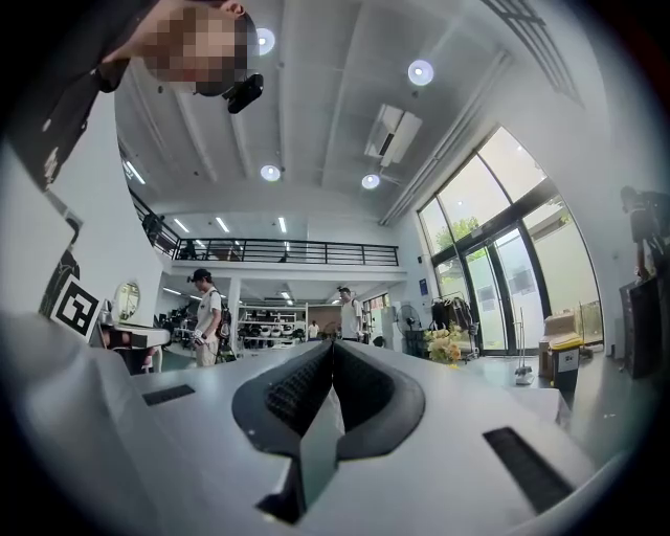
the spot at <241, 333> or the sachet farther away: Not visible
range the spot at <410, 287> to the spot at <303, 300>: 5.20 metres
